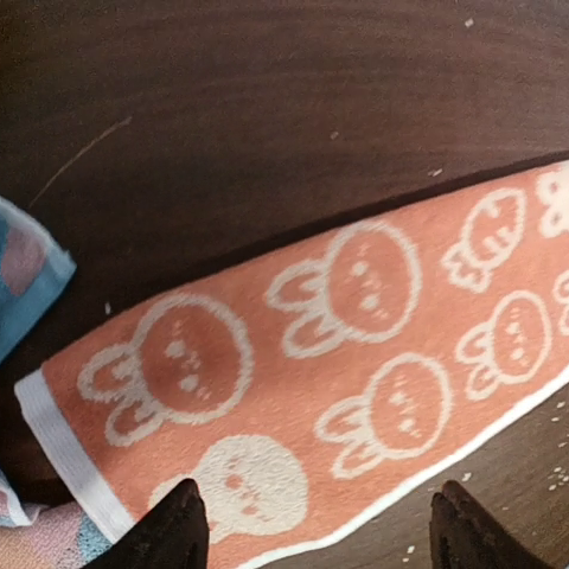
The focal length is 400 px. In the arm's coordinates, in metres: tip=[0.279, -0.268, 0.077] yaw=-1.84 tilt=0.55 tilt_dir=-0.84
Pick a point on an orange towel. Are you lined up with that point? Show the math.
Orange towel: at (308, 379)
Where the gripper would land: (269, 432)
Error right in the image ≈ 0.016 m
Error up in the image ≈ 0.021 m
Image right, in the arm's axes = (cos(yaw), sin(yaw)) = (cos(-1.84), sin(-1.84)) = (-0.266, -0.964)
Image up, in the arm's axes = (-sin(yaw), cos(yaw)) = (0.964, -0.266)
Move = error right × image right + error up × image up = 0.016 × (-0.266, -0.964) + 0.021 × (0.964, -0.266) = (0.016, -0.021) m
New position = tip + move = (0.279, -0.268) + (0.016, -0.021) = (0.295, -0.289) m
Length of the move = √(0.016² + (-0.021)²) = 0.026 m
Lined up (within 0.02 m)? 0.026 ≥ 0.02, so no
